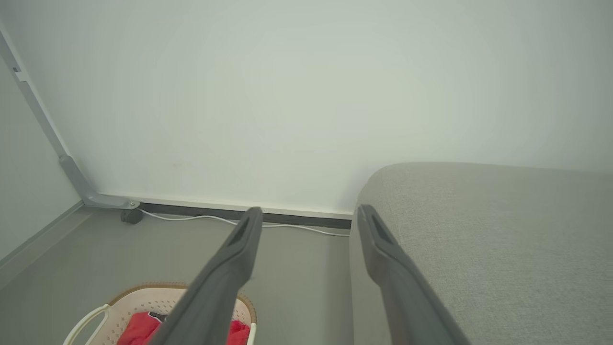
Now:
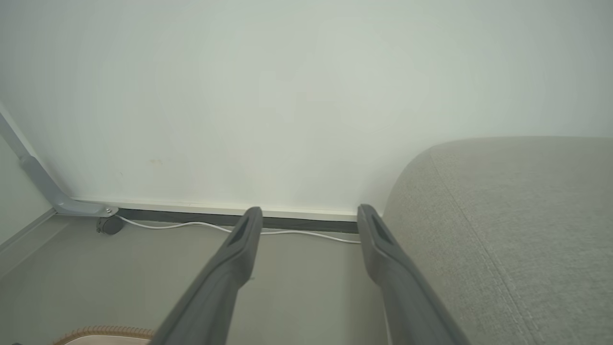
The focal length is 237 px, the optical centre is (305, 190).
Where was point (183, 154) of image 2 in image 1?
[202, 161]
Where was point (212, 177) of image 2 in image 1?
[223, 180]
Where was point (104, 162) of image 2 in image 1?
[133, 164]
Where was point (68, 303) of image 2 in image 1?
[104, 276]
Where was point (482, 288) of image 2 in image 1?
hidden
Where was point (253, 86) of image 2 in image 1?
[262, 115]
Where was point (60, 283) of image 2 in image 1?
[94, 261]
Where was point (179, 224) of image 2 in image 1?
[191, 217]
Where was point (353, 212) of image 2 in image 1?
[336, 211]
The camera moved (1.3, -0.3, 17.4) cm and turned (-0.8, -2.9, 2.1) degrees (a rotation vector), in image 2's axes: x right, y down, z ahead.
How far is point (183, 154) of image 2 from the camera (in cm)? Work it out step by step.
Same point in image 1: (202, 161)
Lens distortion: small
Without the rotation = (202, 161) rotated by (0.8, 2.9, -2.1) degrees = (215, 162)
Parallax in x = 215 − 183 = 32 px
Pixels from centre = 215 − 305 = -90 px
Depth = (focal length × move right − pixels from centre × move ahead) ÷ parallax = (237 × 1.3 − (-90) × 17.4) ÷ 32 = (308.1 − (-1566)) ÷ 32 = 1874.1 ÷ 32 = 58.6 cm
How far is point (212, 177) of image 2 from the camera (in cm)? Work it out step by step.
Same point in image 1: (223, 180)
Lens distortion: small
Without the rotation = (223, 180) rotated by (0.8, 2.9, -2.1) degrees = (236, 180)
Parallax in x = 236 − 212 = 24 px
Pixels from centre = 236 − 305 = -69 px
Depth = (focal length × move right − pixels from centre × move ahead) ÷ parallax = (237 × 1.3 − (-69) × 17.4) ÷ 24 = (308.1 − (-1200.6)) ÷ 24 = 1508.7 ÷ 24 = 62.9 cm
